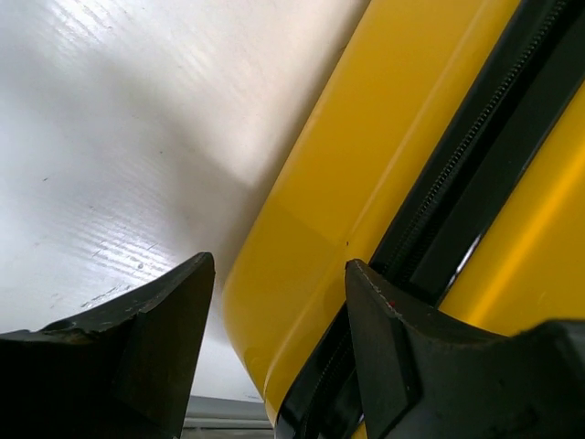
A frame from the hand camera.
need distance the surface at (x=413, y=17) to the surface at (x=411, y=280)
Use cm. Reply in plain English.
Around 11.8 cm.
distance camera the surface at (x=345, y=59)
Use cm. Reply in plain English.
It's about 19.1 cm away.
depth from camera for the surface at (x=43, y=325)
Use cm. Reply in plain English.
Looks like 19.3 cm.
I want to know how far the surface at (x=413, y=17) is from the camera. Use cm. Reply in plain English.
16.2 cm from the camera.
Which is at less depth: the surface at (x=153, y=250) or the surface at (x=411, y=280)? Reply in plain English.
Going with the surface at (x=411, y=280).
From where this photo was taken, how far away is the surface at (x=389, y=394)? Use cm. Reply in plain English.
I'd estimate 8.0 cm.
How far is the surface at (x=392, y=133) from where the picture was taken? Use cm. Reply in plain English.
It's about 15.5 cm away.
